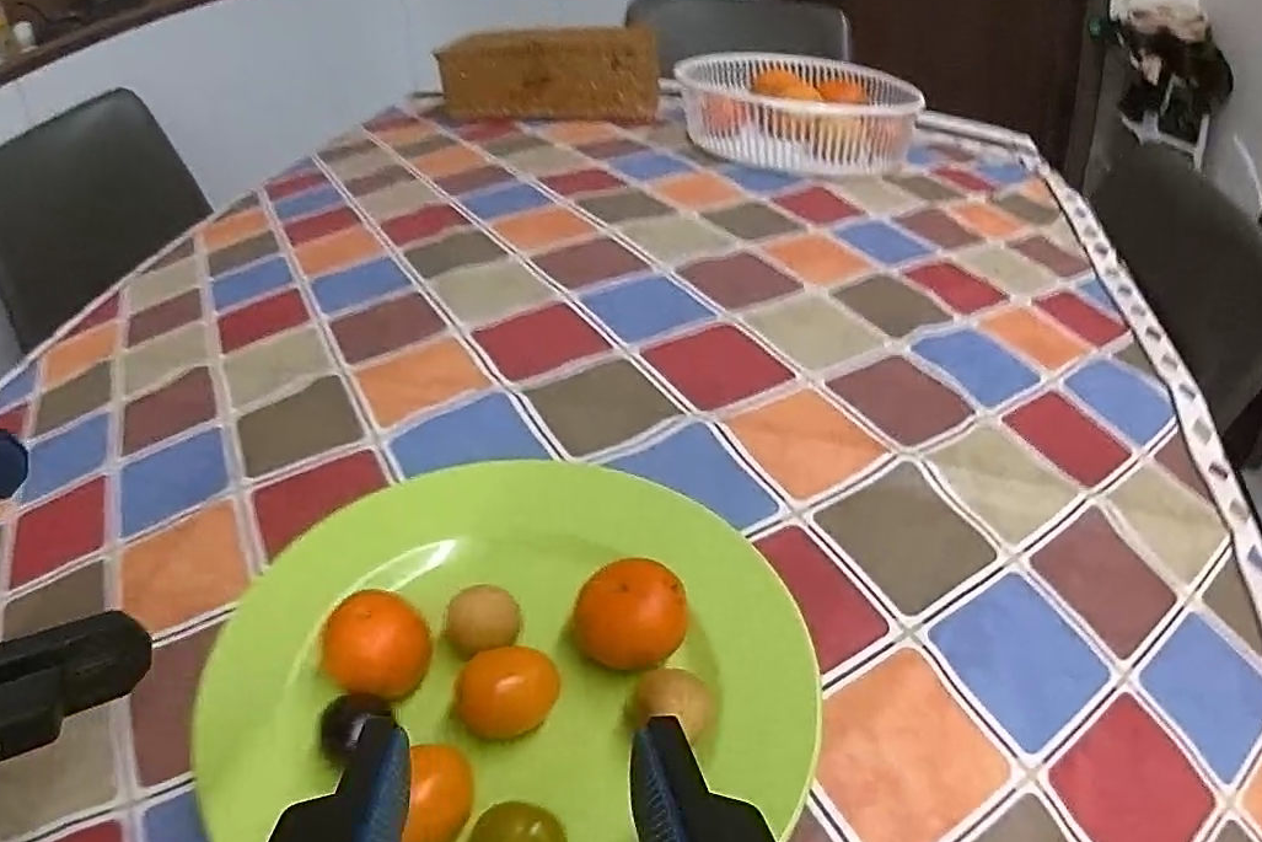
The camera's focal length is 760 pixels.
**Question:** For the orange @ (x=628, y=621) and the checkered cloth, which is farther from the camera? Reply in plain English.
**Answer:** The checkered cloth is deeper.

**Question:** need width of the tangerine @ (x=505, y=687)
A rough figure will do. Reply in plain English.
**Answer:** 3cm, roughly.

**Question:** Tell me the width of the orange @ (x=628, y=621) in the real world. A rough figure will do. Reply in plain English.
**Answer:** The orange @ (x=628, y=621): about 4cm.

**Question:** what is distance of the woven box @ (x=601, y=71) to the camera
A rough figure will do. Reply in plain English.
**Answer:** 73cm.

